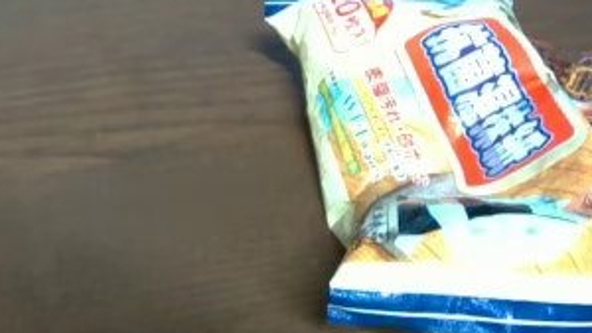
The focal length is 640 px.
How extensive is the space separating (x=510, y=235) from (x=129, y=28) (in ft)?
0.854

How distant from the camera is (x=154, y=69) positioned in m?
0.357

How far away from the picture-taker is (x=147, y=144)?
12.38 inches

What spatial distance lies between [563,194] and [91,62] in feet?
0.827

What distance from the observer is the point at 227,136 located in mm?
323

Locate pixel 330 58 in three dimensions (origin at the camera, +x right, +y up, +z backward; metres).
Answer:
(0.014, 0.050, -0.307)

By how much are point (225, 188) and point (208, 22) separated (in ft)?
0.455

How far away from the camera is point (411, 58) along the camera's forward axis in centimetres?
29.4

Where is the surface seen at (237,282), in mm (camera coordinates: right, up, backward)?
(-24, -48, -260)

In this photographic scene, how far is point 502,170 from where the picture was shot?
0.839 ft

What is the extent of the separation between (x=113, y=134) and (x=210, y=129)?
0.049 m

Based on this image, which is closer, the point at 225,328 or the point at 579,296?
the point at 579,296

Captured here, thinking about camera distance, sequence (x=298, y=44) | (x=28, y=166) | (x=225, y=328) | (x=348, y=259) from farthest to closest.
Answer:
(x=298, y=44) → (x=28, y=166) → (x=225, y=328) → (x=348, y=259)

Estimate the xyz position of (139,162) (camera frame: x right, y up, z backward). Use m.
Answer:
(-0.076, 0.002, -0.305)

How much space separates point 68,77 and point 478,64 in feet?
0.693

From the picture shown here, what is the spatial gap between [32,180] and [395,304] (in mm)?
179

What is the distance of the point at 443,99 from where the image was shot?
282 millimetres

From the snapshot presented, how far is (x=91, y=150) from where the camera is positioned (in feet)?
1.010

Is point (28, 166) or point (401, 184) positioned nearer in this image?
point (401, 184)

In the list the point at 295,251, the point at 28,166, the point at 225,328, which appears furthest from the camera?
the point at 28,166

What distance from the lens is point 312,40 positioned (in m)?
0.316

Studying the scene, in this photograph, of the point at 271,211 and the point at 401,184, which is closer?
the point at 401,184

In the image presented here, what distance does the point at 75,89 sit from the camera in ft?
1.118
